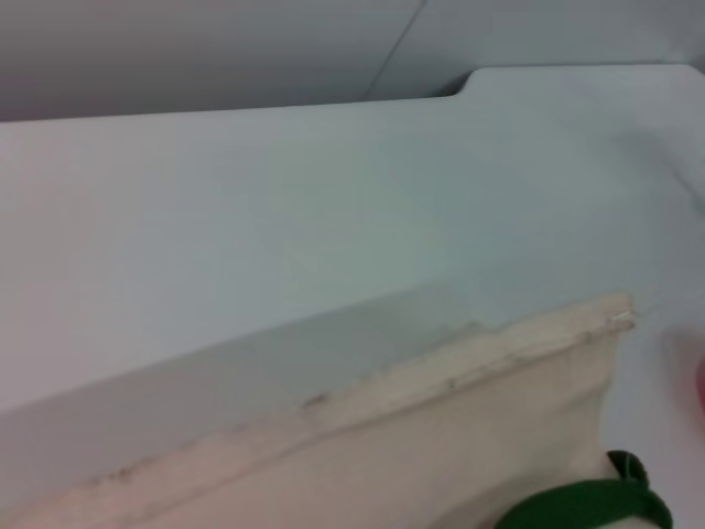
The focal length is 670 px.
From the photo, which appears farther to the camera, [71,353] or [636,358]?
[636,358]

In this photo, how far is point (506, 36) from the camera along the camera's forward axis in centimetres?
47.4

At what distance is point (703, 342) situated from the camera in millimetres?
437

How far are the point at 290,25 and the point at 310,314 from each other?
0.524 feet

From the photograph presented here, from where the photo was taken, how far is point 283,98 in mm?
417

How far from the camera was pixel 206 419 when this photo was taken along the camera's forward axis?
0.264 meters

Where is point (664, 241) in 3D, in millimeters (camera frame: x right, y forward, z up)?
(229, 485, 18)

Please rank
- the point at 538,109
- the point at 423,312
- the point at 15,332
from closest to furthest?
1. the point at 15,332
2. the point at 423,312
3. the point at 538,109

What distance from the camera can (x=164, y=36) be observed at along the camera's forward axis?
0.336 meters

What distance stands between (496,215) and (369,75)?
12.2 cm

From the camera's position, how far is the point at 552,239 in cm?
42.6

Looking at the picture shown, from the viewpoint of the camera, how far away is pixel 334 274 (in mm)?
331

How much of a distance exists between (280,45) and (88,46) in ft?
0.337

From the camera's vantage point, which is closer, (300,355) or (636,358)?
(300,355)

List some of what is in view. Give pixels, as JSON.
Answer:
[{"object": "handle", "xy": [583, 507]}]

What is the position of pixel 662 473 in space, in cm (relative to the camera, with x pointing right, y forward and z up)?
(16.7, 35.6, -10.8)

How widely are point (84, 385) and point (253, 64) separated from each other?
0.694 feet

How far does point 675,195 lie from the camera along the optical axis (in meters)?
0.529
